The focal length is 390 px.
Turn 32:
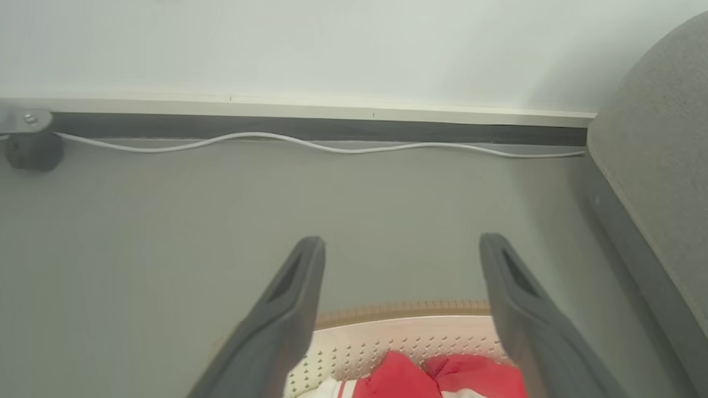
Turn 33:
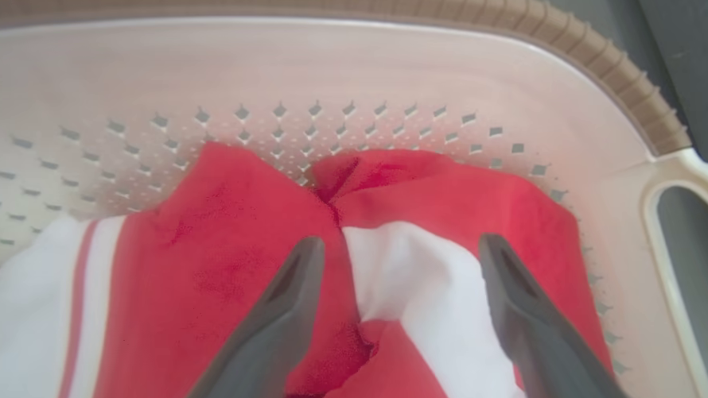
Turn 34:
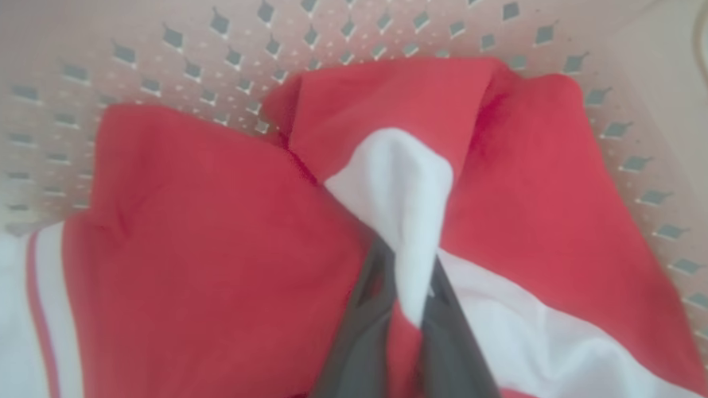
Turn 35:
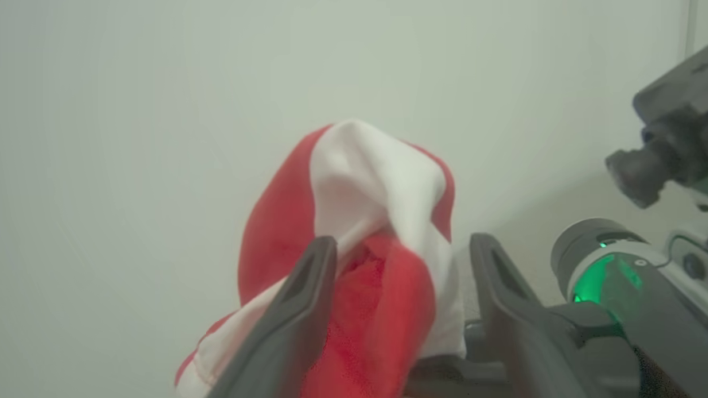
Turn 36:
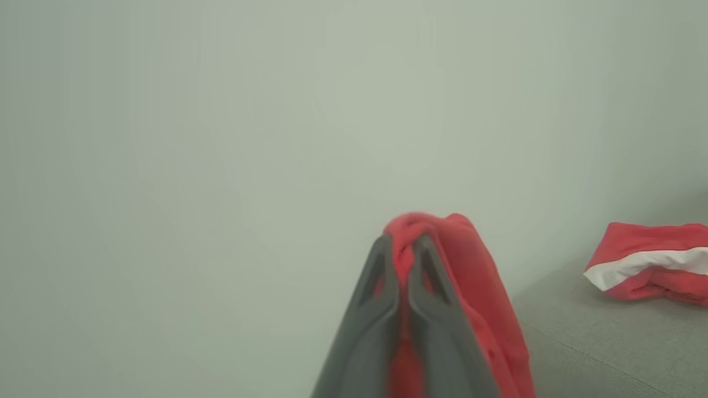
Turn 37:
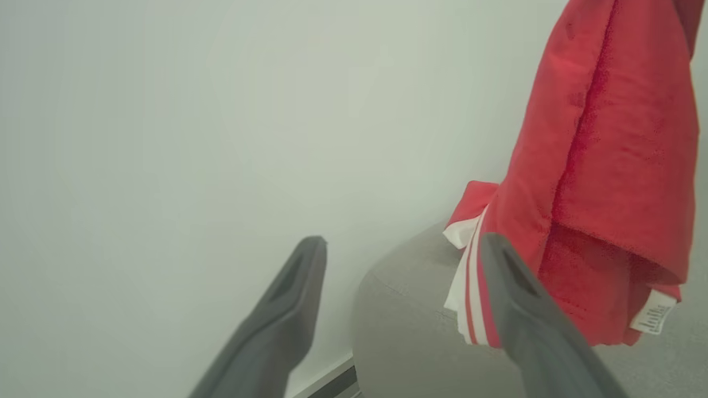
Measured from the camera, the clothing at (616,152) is 172 mm away.
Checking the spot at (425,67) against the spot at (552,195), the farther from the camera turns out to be the spot at (425,67).
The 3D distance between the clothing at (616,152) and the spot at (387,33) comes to 596 mm.
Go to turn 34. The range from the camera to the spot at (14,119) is 142 mm.
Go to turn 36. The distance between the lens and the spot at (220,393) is 599 mm.
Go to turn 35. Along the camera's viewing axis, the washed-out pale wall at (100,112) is 481 mm out.
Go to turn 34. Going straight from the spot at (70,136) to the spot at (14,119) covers 21 mm.
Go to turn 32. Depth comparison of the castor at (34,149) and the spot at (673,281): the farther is the castor at (34,149).
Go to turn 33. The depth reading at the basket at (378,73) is 154 mm.
